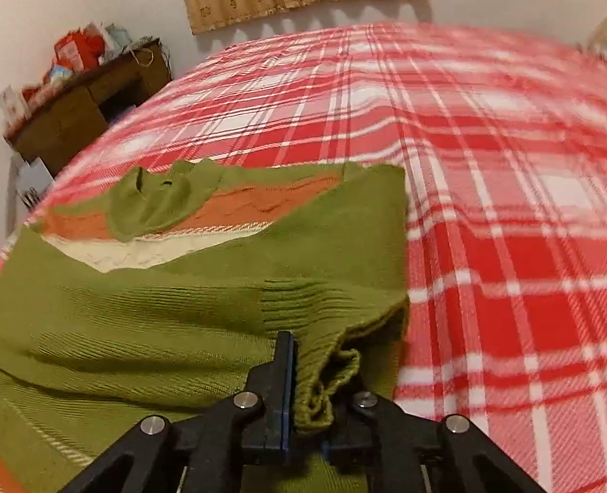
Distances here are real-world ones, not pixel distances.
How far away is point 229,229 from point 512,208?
18.3cm

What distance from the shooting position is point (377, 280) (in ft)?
0.41

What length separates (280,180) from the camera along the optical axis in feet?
0.69

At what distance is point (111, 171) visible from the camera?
0.32m

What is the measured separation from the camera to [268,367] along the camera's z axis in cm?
9.2

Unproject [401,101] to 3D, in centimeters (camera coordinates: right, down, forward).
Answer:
(10.3, -15.3, 27.7)

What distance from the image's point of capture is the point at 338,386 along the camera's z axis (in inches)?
3.24

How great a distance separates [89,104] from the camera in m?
1.22

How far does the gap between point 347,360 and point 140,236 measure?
0.19 meters

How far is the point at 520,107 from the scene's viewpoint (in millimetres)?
248

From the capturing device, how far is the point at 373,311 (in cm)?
10.1

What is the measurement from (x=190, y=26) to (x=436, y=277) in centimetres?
235.9

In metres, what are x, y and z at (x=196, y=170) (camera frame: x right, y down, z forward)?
(-0.095, -0.068, 0.249)

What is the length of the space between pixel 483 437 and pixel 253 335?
96 mm

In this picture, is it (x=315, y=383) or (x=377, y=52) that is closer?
(x=315, y=383)

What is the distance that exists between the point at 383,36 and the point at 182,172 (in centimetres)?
67.3

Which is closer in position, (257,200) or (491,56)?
(257,200)

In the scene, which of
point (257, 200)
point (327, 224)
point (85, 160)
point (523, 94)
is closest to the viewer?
point (327, 224)

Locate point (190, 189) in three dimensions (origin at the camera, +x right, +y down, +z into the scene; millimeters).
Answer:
(-92, -48, 232)

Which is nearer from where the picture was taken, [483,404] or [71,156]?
[483,404]

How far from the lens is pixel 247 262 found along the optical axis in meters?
0.15

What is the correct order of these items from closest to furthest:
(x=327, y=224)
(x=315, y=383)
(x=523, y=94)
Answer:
(x=315, y=383), (x=327, y=224), (x=523, y=94)

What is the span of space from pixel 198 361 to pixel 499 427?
0.419 feet
